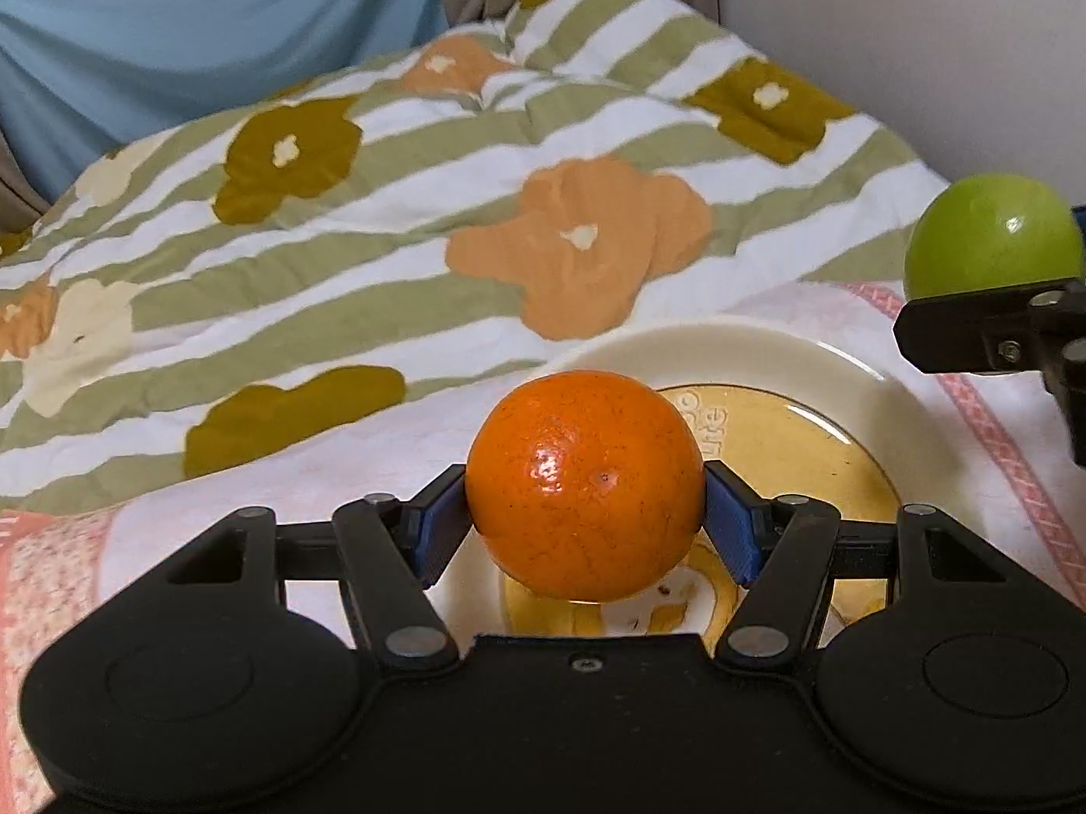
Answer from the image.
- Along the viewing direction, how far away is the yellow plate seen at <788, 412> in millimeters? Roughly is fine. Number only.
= 240
